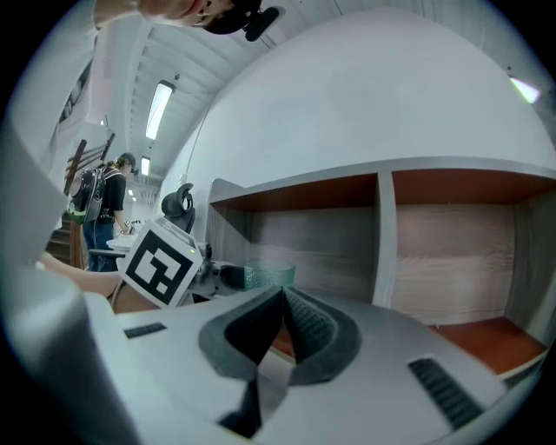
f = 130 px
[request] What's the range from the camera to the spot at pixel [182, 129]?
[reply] Around 163.3 centimeters.
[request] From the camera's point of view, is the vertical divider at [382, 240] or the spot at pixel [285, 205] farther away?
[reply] The spot at pixel [285, 205].
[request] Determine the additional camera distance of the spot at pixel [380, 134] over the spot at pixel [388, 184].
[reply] Around 11.3 centimeters.
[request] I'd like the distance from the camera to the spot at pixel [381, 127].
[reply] Around 19.6 centimeters.
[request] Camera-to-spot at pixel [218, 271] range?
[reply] Around 17.3 centimeters.
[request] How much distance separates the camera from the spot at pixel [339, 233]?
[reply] Around 22.6 centimeters.
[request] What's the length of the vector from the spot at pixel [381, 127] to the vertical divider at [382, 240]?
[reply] Around 26.5 centimeters.
